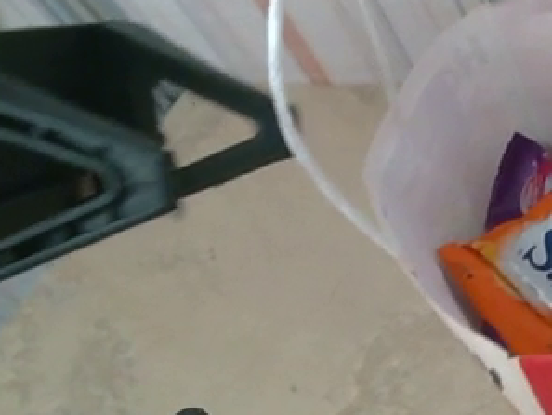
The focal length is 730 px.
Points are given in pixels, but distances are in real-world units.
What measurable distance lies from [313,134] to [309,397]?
311 mm

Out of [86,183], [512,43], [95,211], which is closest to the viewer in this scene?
[95,211]

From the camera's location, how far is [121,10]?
3.134 feet

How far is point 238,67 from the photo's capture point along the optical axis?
0.912 meters

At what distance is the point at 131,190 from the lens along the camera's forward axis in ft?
0.586

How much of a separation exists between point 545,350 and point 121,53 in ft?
0.595

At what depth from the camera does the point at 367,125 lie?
738mm

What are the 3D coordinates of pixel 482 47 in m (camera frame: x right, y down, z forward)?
(0.090, -0.070, 0.309)

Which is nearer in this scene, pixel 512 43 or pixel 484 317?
pixel 484 317

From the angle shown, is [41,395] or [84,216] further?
[41,395]

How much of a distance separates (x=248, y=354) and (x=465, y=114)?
0.370m

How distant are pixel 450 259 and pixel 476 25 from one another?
0.330ft

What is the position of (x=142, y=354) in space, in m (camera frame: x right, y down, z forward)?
(-0.122, 0.137, 0.712)

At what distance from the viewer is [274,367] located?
23.80 inches

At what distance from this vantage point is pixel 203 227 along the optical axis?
78.6cm

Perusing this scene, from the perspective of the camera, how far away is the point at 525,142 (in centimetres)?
35.1

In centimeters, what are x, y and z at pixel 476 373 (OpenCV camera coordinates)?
(13.8, 11.4, 49.1)

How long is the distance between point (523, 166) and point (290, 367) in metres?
0.306

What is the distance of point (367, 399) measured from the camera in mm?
532

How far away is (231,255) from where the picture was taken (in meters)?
0.730

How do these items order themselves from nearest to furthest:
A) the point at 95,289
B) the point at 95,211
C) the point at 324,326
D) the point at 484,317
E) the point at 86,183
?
the point at 95,211, the point at 86,183, the point at 484,317, the point at 324,326, the point at 95,289

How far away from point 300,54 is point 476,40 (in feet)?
1.702

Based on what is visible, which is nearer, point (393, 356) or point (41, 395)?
point (393, 356)
